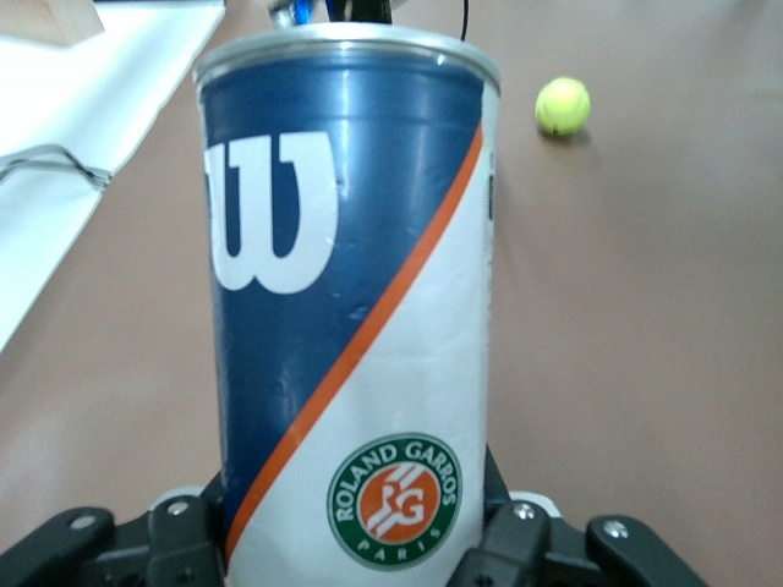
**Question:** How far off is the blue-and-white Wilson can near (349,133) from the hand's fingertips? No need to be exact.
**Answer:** Approximately 12 centimetres.

